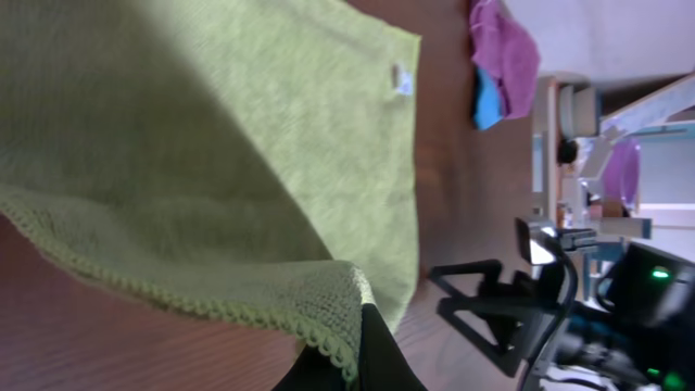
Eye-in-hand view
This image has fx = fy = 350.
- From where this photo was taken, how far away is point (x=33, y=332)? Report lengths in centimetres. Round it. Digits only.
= 13
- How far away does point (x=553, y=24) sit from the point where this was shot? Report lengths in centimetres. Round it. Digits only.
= 79
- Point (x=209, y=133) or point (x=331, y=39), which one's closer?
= point (x=209, y=133)
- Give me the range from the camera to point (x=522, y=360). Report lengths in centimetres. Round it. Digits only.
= 29
